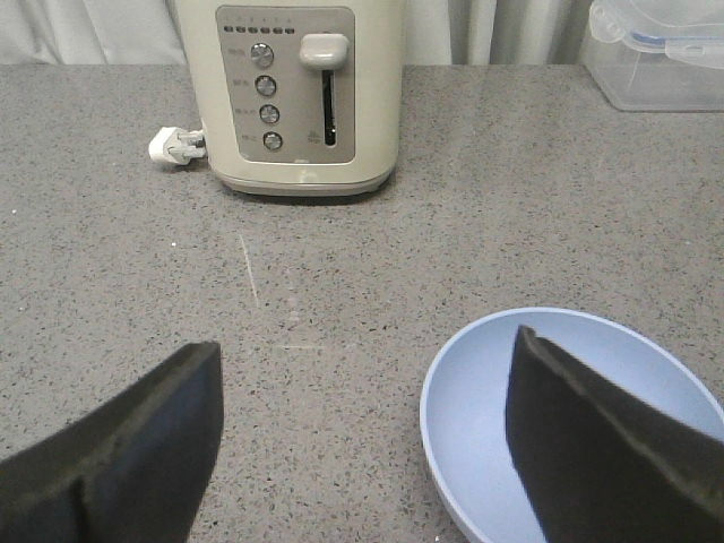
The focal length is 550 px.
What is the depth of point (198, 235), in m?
0.410
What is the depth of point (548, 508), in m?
0.096
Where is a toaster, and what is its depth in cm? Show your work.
Location: (298, 78)
Edge pixels: (196, 97), (399, 97)
Apparent size = 399 - 196 = 203 px
True size ≈ 14.0 cm
Distance = focal length × true size / apparent size = 550 × 14.0 / 203 = 37.9 cm
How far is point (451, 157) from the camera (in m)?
0.487
